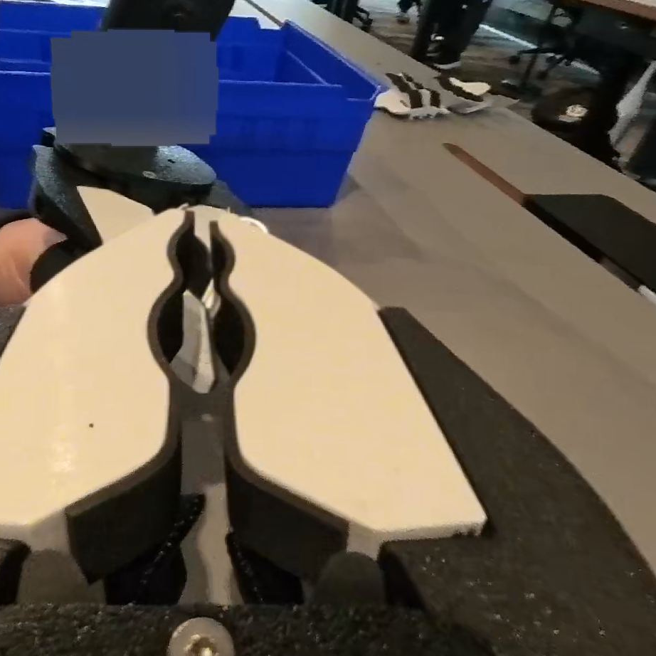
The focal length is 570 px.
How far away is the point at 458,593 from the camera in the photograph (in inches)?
2.54

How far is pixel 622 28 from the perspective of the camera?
1.98 m

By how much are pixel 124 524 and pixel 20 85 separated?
0.33 meters

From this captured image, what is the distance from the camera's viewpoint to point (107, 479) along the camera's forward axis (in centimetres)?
6.5

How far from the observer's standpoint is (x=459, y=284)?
42.6cm

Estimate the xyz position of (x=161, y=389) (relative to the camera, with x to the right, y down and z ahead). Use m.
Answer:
(-0.024, 0.008, 0.077)

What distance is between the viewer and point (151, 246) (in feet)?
0.34

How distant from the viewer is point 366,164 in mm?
567

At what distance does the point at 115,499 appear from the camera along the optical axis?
64mm

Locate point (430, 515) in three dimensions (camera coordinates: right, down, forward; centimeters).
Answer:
(1.0, 2.0, 7.1)

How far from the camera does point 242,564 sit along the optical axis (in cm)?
22.7

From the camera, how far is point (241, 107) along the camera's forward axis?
0.37m

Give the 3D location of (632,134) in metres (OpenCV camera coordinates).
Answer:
(1.563, -1.074, 3.427)
